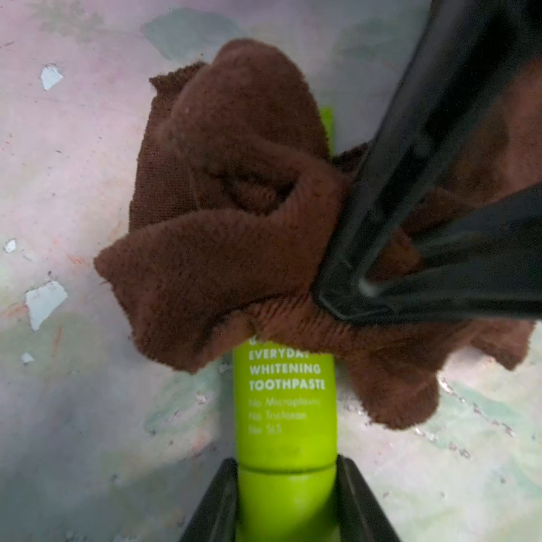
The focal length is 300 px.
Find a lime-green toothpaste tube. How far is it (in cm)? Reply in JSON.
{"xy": [282, 379], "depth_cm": 8.3}
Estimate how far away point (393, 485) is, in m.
0.10
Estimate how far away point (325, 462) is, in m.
0.08
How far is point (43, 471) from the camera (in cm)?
9.5
